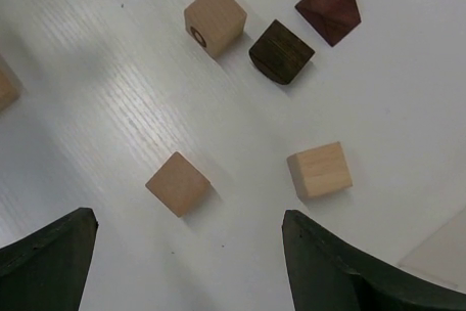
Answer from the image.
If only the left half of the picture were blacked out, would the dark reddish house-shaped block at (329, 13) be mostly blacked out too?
no
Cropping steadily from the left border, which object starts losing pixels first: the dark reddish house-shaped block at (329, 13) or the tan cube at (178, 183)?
the tan cube
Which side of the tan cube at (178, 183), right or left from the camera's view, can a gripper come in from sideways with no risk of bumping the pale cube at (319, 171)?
left
